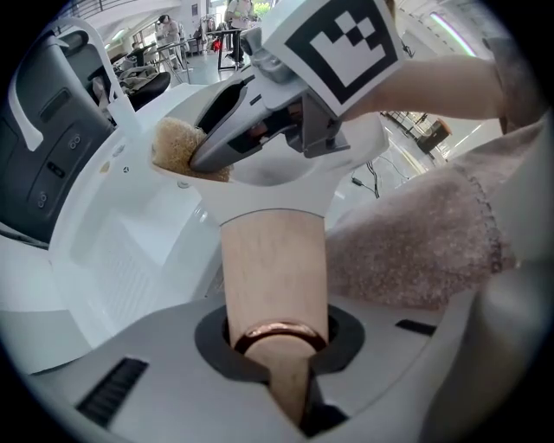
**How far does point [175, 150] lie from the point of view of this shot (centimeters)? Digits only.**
8.8

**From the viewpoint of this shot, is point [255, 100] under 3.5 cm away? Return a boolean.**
false

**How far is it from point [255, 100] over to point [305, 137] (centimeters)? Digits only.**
4.4

